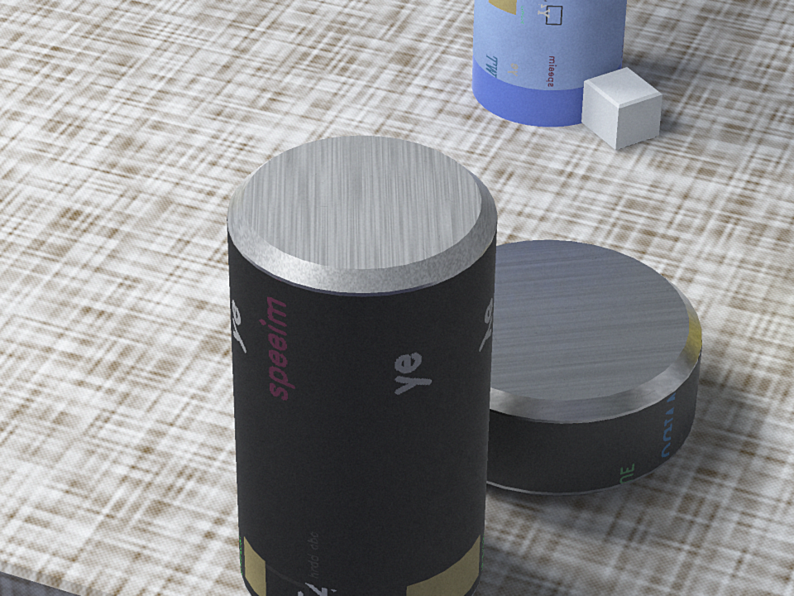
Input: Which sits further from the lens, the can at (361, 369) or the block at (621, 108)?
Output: The block
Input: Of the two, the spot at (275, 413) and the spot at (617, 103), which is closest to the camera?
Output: The spot at (275, 413)
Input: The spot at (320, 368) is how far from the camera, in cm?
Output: Roughly 58.3 centimeters
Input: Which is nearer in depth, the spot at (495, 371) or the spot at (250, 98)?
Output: The spot at (495, 371)
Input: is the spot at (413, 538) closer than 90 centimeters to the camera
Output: Yes
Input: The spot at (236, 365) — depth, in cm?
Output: Roughly 61.0 centimeters
